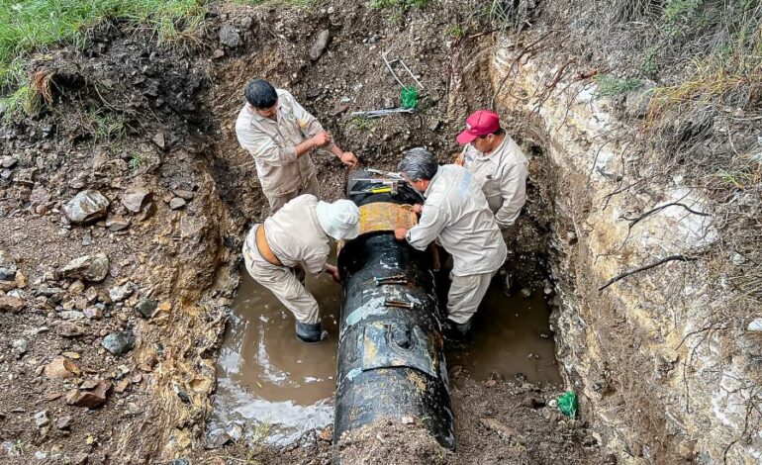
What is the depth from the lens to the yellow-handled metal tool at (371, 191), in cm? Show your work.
Opposite edges: (348, 190), (396, 188)
True size across the line of sight ≈ 37.6 cm
Apparent size = √((396 - 348)² + (190 - 188)²) = 48 px
Focal length ≈ 530 px
Distance from the camera = focal length · true size / apparent size = 530 · 37.6 / 48 = 415.2 cm
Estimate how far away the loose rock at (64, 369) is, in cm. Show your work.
Opposite edges: (43, 370), (80, 370)
True size across the line of sight ≈ 24.8 cm
Apparent size = 80 - 43 = 37 px
Distance from the camera = focal length · true size / apparent size = 530 · 24.8 / 37 = 355.2 cm
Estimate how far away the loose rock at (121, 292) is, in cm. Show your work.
Opposite edges: (108, 294), (134, 286)
True size across the line of sight ≈ 21.6 cm
Apparent size = √((134 - 108)² + (294 - 286)²) = 27 px
Distance from the camera = focal length · true size / apparent size = 530 · 21.6 / 27 = 424.0 cm
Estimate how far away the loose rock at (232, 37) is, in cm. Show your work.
Opposite edges: (219, 41), (243, 41)
True size across the line of sight ≈ 23.5 cm
Apparent size = 243 - 219 = 24 px
Distance from the camera = focal length · true size / apparent size = 530 · 23.5 / 24 = 519.0 cm
